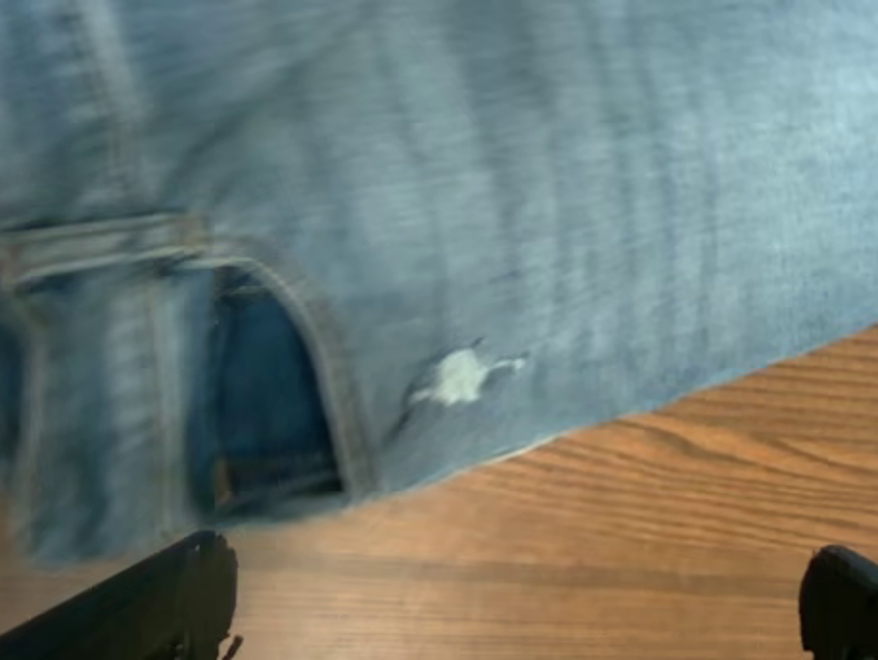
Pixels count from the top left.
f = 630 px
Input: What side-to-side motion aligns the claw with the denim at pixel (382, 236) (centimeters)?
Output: Estimate: 4.9 cm left.
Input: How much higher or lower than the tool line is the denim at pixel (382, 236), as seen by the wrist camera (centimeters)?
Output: Go 1.0 cm up.
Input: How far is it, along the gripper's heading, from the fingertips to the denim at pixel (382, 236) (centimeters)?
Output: Still 14.3 cm.
